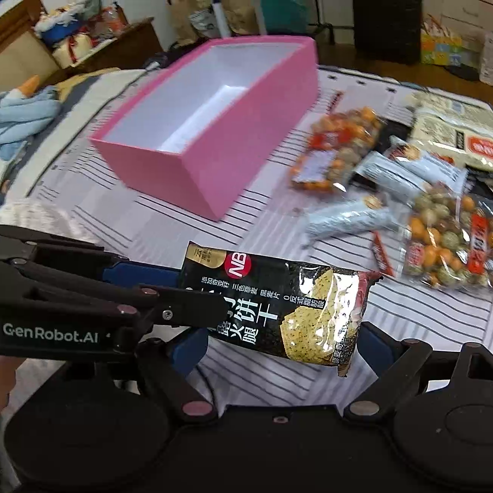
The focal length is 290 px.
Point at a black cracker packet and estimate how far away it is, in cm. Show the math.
Position in the image: (294, 310)
Edge pixels: (257, 350), (284, 260)
Apparent size = sqrt((284 - 257)**2 + (350 - 260)**2) = 94 px
Real size ~ 4.6 cm
Depth = focal length * real size / apparent size = 290 * 4.6 / 94 = 14.2 cm
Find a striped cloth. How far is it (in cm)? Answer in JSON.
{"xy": [422, 317], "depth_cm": 21.8}
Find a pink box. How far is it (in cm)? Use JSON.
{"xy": [175, 124], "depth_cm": 41.0}
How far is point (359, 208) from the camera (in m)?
0.259
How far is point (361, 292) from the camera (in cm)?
12.8
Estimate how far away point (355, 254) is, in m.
0.258
